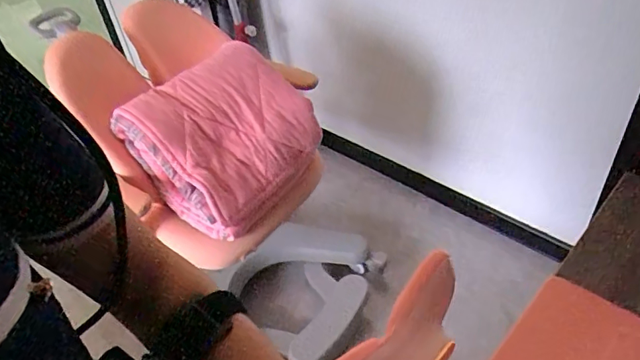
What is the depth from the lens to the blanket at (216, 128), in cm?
99.1
